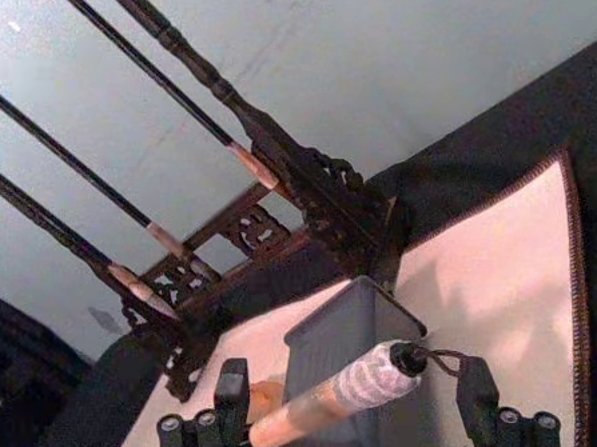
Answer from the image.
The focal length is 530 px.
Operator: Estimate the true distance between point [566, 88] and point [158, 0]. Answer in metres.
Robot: 0.349 m
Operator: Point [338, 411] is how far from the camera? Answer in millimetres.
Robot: 161 mm
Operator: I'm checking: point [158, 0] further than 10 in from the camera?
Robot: Yes
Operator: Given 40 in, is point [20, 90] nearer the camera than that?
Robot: Yes
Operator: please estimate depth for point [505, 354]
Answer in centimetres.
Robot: 22.1 cm
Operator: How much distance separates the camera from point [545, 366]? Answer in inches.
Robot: 7.9 in
